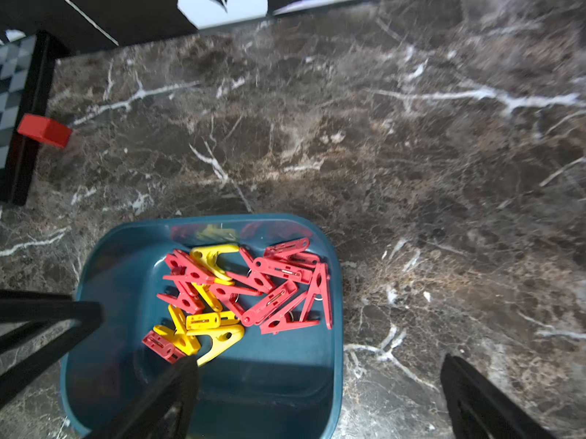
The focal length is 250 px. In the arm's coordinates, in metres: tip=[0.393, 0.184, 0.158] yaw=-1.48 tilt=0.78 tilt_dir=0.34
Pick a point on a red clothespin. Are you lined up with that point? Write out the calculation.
Red clothespin: at (320, 278)
Where the gripper would land if lowered vertically: (346, 339)
Offset right in the picture ≈ -0.031 m
Offset up in the picture ≈ 0.043 m
Picture right, in the arm's axes = (cos(yaw), sin(yaw)) = (cos(-1.48), sin(-1.48)) = (0.091, -0.996)
Picture up, in the arm's axes = (-sin(yaw), cos(yaw)) = (0.996, 0.091)
Move = offset right · picture right + offset up · picture up = -0.031 · (0.091, -0.996) + 0.043 · (0.996, 0.091) = (0.040, 0.035) m
Target = tip + move = (0.393, 0.184) + (0.040, 0.035) = (0.433, 0.219) m
Distance to move = √(0.040² + 0.035²) = 0.053 m
Lined up (within 0.02 m)? 0.053 ≥ 0.02, so no
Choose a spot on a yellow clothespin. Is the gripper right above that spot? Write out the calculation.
Yellow clothespin: at (225, 336)
Where the gripper would land if lowered vertically: (346, 339)
Offset right in the picture ≈ -0.129 m
Offset up in the picture ≈ -0.008 m
Picture right, in the arm's axes = (cos(yaw), sin(yaw)) = (cos(-1.48), sin(-1.48)) = (0.091, -0.996)
Picture up, in the arm's axes = (-sin(yaw), cos(yaw)) = (0.996, 0.091)
Move = offset right · picture right + offset up · picture up = -0.129 · (0.091, -0.996) + (-0.008) · (0.996, 0.091) = (-0.020, 0.128) m
Target = tip + move = (0.393, 0.184) + (-0.020, 0.128) = (0.373, 0.312) m
Distance to move = √((-0.020)² + 0.128²) = 0.130 m
Lined up (within 0.02 m)? 0.130 ≥ 0.02, so no
